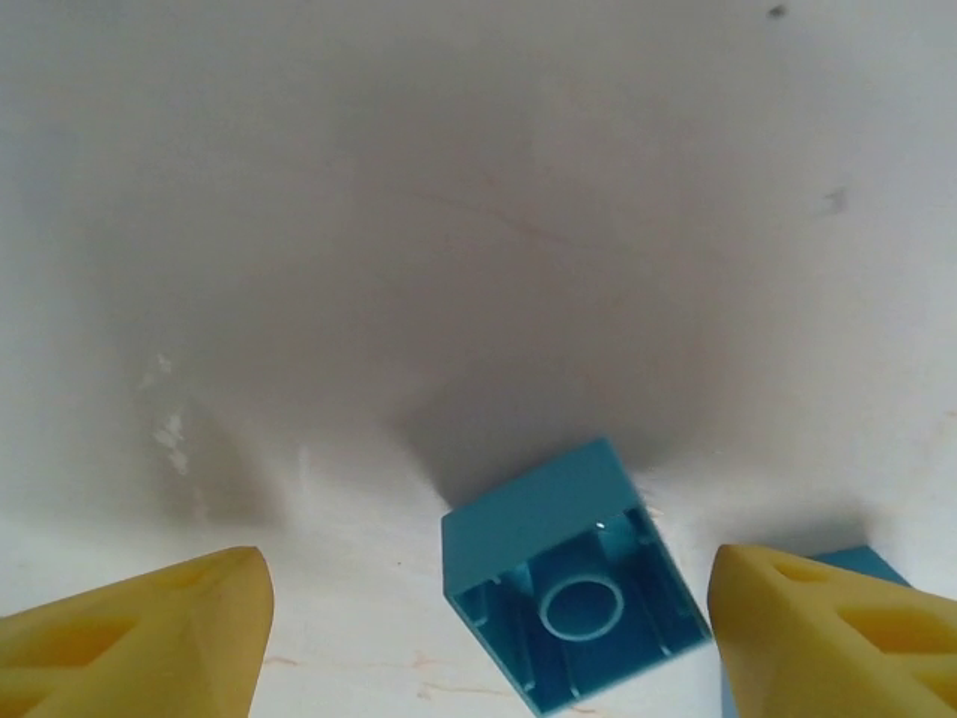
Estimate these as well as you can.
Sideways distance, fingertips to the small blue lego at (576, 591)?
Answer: Right: 13 mm
